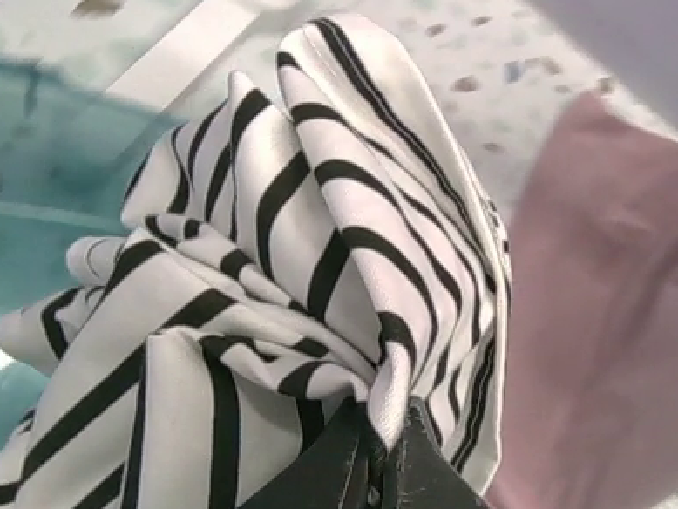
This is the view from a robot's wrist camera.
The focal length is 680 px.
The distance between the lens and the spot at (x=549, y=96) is 56.2 cm.
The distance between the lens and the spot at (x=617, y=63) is 61.2 cm.
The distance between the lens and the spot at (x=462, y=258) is 15.8 cm.
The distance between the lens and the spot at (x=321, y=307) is 14.5 cm.
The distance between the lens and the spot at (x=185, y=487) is 13.6 cm.
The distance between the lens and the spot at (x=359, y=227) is 14.0 cm.
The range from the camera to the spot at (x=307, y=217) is 15.2 cm.
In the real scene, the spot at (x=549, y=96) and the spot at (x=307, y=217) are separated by 46.6 cm, point to point.
